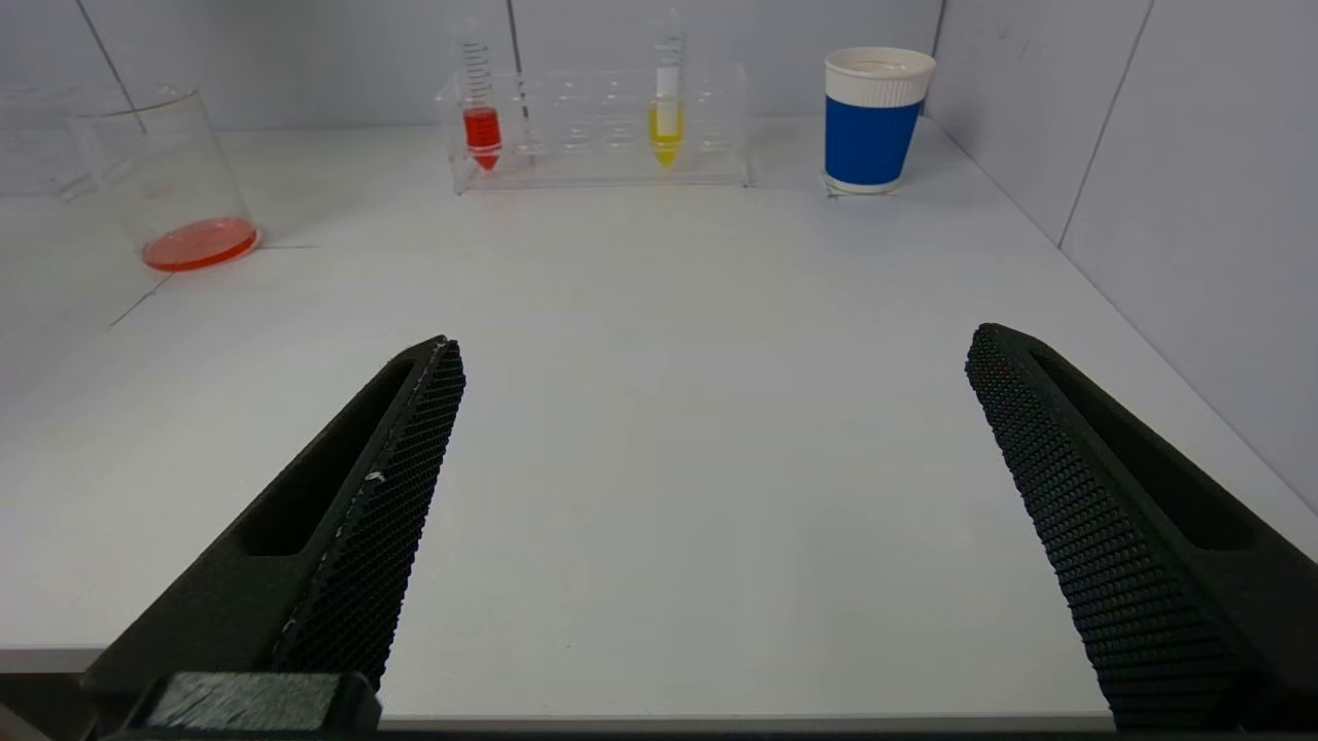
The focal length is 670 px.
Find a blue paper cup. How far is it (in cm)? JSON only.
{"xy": [876, 75], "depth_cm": 45.3}
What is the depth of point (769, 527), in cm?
26.8
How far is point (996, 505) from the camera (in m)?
0.274
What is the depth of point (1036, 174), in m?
0.467
